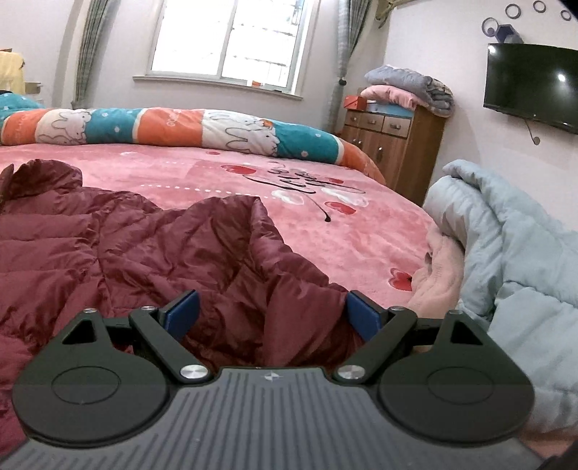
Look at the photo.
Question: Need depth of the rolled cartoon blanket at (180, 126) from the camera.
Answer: 0.83 metres

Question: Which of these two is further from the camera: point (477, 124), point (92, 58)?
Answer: Point (92, 58)

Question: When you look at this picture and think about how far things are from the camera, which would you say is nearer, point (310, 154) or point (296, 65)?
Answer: Point (310, 154)

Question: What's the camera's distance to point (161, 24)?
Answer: 1.58 metres

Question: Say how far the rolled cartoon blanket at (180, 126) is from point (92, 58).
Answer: 1.68 metres

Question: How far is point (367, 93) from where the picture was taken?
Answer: 1.63 metres

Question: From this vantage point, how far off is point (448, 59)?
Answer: 1.23 metres

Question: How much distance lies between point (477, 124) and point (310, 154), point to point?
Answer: 1.06 metres

